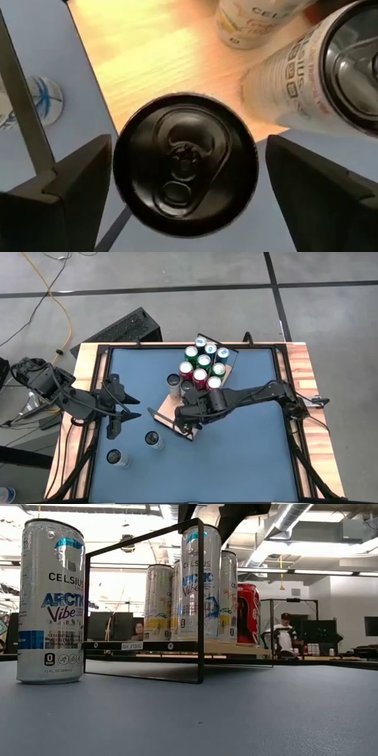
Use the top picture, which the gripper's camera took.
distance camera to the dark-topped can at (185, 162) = 3.8 inches
